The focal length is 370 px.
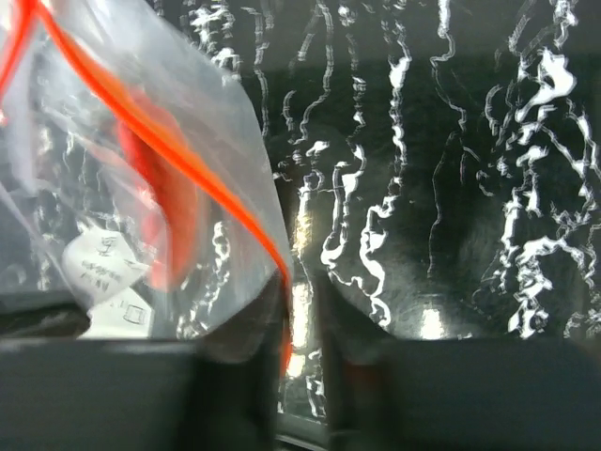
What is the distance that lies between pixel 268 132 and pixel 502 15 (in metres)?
0.23

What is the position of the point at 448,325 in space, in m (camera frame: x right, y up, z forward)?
(0.132, -0.088, 0.336)

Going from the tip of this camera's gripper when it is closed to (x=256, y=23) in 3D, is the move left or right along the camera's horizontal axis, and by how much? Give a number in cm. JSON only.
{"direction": "left", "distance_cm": 4.8}

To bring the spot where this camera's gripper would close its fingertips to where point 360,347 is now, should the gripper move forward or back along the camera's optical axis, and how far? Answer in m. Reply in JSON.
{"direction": "back", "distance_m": 0.076}

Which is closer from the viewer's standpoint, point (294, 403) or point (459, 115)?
point (459, 115)

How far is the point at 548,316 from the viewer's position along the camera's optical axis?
307mm

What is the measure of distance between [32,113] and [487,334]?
2.106ft

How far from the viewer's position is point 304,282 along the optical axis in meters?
0.38

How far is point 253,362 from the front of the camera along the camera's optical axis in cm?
6.1

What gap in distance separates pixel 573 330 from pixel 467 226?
0.12 m

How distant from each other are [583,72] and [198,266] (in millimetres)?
409

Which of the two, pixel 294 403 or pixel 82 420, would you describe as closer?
pixel 82 420

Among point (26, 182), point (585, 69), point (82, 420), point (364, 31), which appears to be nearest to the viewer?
point (82, 420)

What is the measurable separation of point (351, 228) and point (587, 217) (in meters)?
0.20

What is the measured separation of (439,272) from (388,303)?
5.6 centimetres

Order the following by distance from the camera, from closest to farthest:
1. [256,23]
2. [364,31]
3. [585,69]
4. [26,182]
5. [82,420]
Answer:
[82,420] < [585,69] < [364,31] < [256,23] < [26,182]

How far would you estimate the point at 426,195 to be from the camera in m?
0.34

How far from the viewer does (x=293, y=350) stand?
0.39 m

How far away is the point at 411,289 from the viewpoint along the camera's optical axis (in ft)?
1.13

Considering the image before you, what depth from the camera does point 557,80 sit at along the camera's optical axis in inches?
11.62

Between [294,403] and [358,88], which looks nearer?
[358,88]

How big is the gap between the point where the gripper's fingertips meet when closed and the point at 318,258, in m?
0.23

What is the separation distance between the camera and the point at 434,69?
12.88 inches

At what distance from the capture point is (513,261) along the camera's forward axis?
0.31m

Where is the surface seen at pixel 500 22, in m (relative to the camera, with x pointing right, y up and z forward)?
(0.165, 0.175, 0.307)

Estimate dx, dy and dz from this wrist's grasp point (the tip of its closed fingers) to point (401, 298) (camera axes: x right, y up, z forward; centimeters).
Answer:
(9.4, -4.6, 20.1)

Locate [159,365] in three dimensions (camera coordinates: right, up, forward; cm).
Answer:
(-1.3, -1.2, 3.2)
